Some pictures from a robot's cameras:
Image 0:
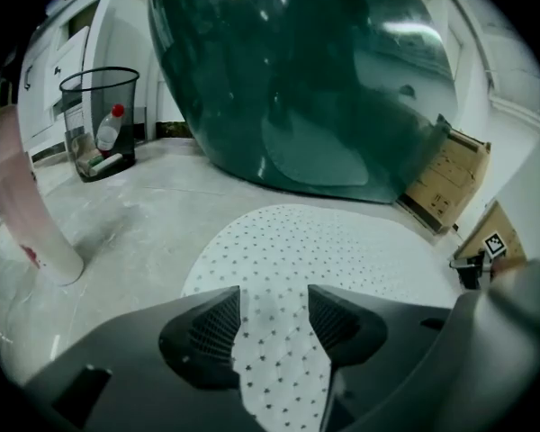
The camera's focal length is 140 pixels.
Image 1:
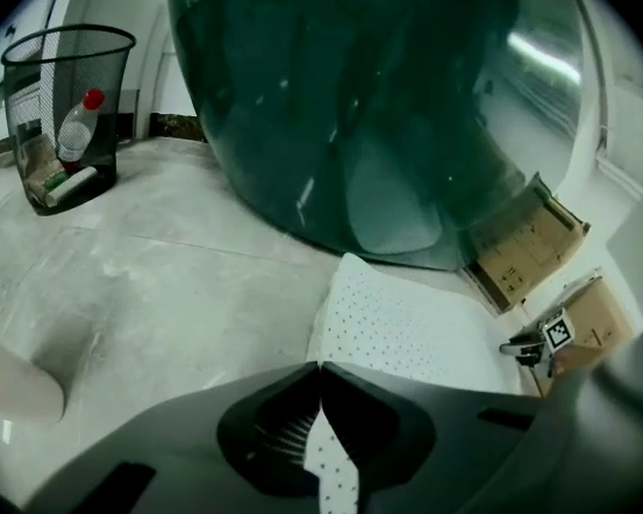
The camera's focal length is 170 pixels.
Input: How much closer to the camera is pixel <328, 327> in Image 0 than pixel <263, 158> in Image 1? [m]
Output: 0.128 m
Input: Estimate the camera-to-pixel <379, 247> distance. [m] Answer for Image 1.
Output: 0.297 m
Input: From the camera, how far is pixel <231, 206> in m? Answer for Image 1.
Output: 0.292 m
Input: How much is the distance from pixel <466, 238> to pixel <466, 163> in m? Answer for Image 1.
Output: 0.249 m
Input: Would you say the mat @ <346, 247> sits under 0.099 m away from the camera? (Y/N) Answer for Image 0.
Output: N
